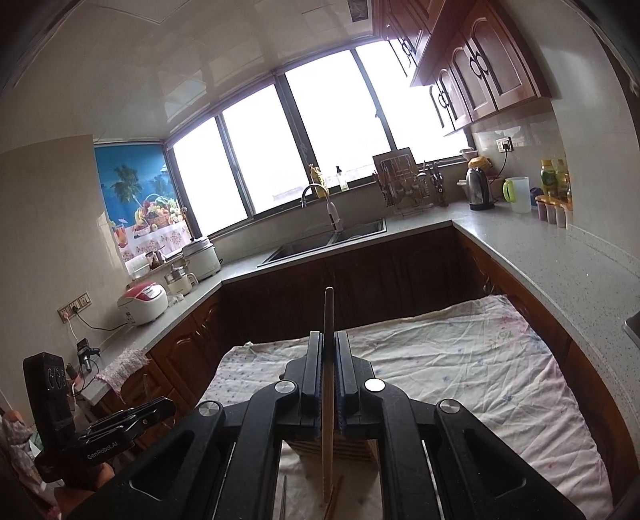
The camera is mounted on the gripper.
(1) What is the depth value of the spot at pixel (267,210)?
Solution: approx. 2.05 m
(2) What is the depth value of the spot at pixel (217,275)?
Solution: approx. 1.75 m
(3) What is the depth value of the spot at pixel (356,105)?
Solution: approx. 1.60 m
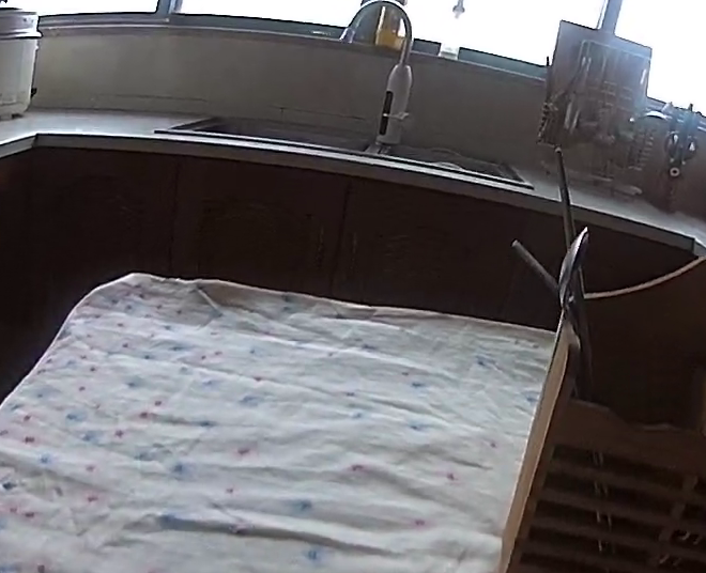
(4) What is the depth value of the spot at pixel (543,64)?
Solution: approx. 1.84 m
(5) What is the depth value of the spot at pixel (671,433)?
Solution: approx. 0.25 m
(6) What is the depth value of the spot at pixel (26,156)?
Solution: approx. 1.31 m
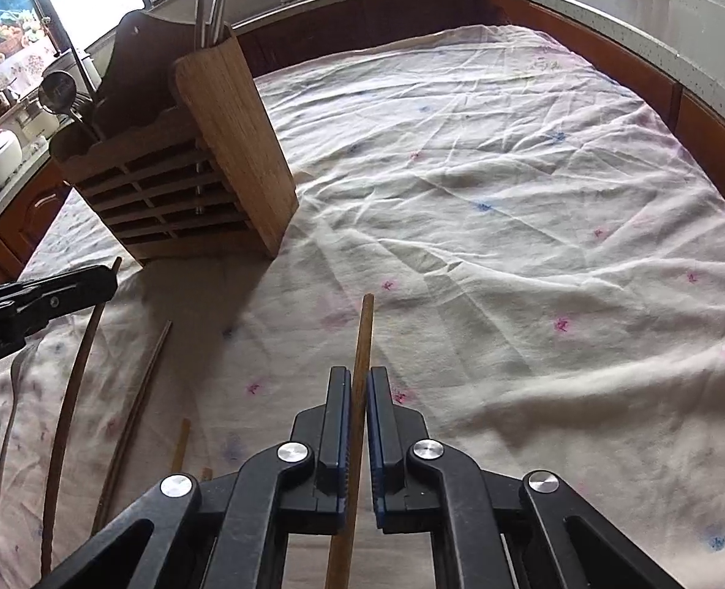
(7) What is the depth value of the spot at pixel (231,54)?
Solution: approx. 0.18 m
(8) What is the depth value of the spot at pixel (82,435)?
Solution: approx. 0.19 m
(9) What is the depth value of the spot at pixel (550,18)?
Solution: approx. 0.46 m
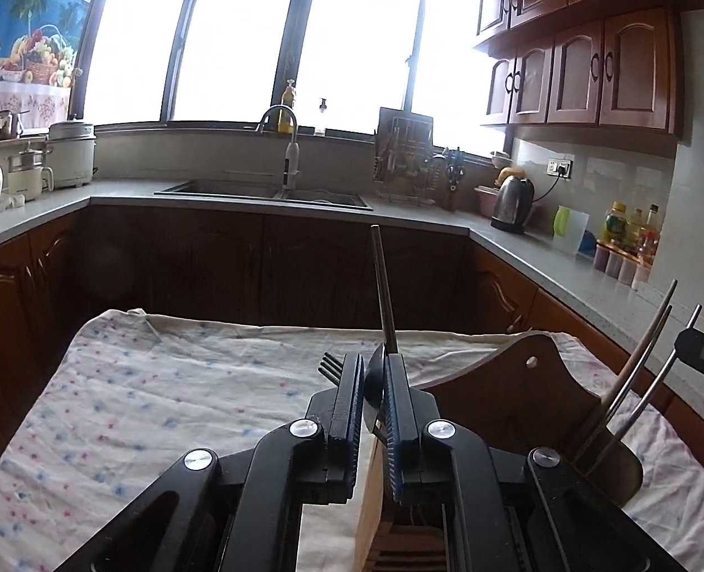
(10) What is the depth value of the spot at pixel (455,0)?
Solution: approx. 1.44 m
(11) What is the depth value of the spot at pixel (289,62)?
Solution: approx. 1.52 m
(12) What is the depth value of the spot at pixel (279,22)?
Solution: approx. 1.43 m
